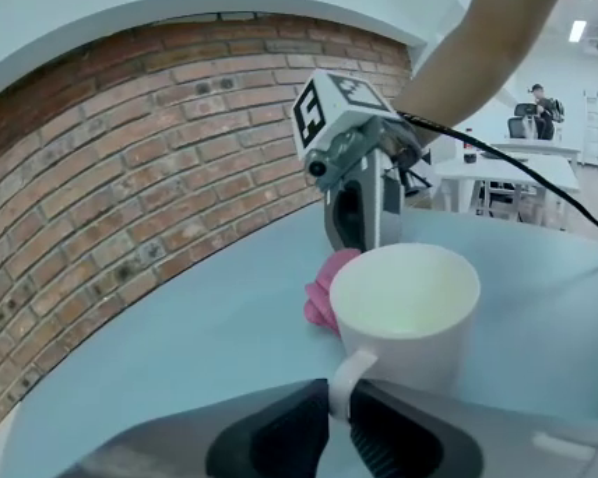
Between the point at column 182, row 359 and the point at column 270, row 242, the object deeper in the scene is the point at column 270, row 242.
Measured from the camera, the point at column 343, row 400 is 83 millimeters away.
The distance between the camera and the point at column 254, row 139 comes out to 608 millimeters.
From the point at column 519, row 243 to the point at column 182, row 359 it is 489 millimeters.
